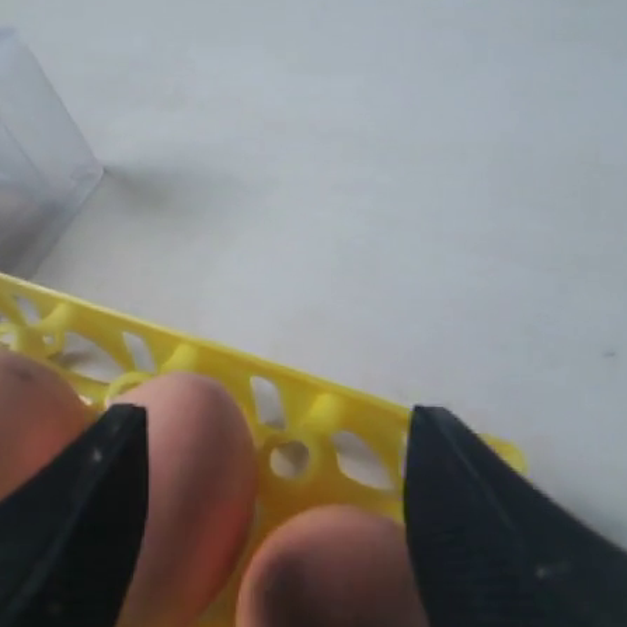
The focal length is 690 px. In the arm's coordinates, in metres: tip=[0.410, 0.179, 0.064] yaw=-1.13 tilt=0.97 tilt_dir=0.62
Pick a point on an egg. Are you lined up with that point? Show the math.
Egg: pixel (328, 571)
Where the gripper would land if lowered straight down: (312, 499)
Offset right in the image ≈ 0.004 m
Offset up in the image ≈ -0.015 m
Image right, in the arm's axes = (cos(yaw), sin(yaw)) = (cos(-1.13), sin(-1.13)) = (0.427, -0.904)
Image up, in the arm's axes = (-sin(yaw), cos(yaw)) = (0.904, 0.427)
Move = offset right * image right + offset up * image up = 0.004 * (0.427, -0.904) + (-0.015) * (0.904, 0.427) = (-0.012, -0.010) m
Target = tip + move = (0.410, 0.179) + (-0.012, -0.010) = (0.398, 0.169) m
Distance to move = sqrt((-0.012)^2 + (-0.010)^2) = 0.016 m
Lined up (within 0.02 m)? 0.016 < 0.02, so yes
